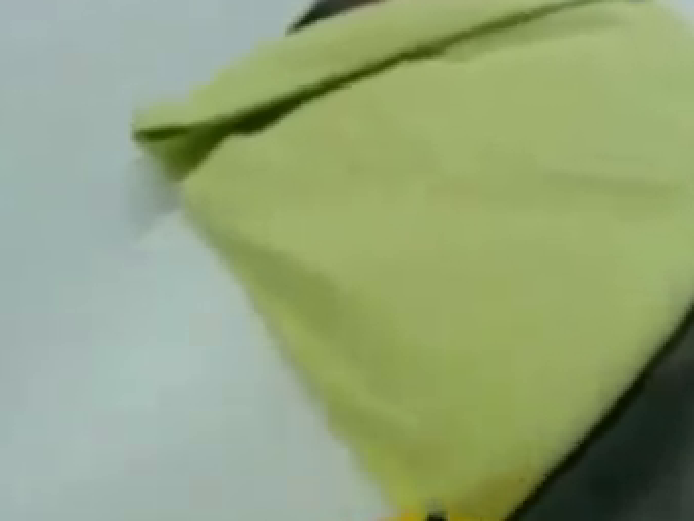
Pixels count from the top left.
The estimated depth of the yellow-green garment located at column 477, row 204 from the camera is 146 mm.
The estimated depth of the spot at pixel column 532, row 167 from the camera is 153 mm.
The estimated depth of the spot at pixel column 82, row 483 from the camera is 112 mm.
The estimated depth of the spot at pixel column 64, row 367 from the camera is 126 mm.
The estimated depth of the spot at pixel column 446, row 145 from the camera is 154 mm.
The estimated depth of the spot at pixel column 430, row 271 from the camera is 136 mm.
